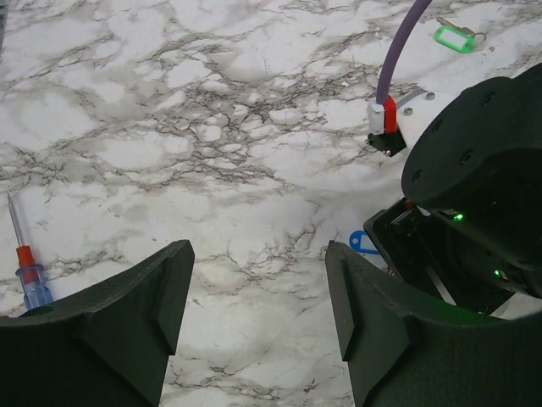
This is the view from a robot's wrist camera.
Along the viewing direction, how far away is the spot at column 249, row 142? Answer in a sentence.
Answer:
The camera is 38.9cm from the spot at column 249, row 142.
Which has the larger distance to the camera, the spot at column 384, row 25 or the spot at column 282, row 206? Answer in a sentence.
Answer:
The more distant is the spot at column 384, row 25.
I need to know which is nearer the camera, the spot at column 55, row 198 or the spot at column 303, row 347. Answer in a sentence.
Answer:
The spot at column 303, row 347 is nearer the lens.
I want to know how far the spot at column 303, row 347 is from the spot at column 282, row 299. Answer in a sentence.
Answer:
That's roughly 4.9cm.
How far does the spot at column 249, row 142 sit from the spot at column 384, row 25? Tell me briefly.
Answer:
Best guess: 23.8cm.
Let me check the distance from the spot at column 55, row 198 to the spot at column 282, row 206. Tell me briefly.
Answer:
Just about 26.8cm.
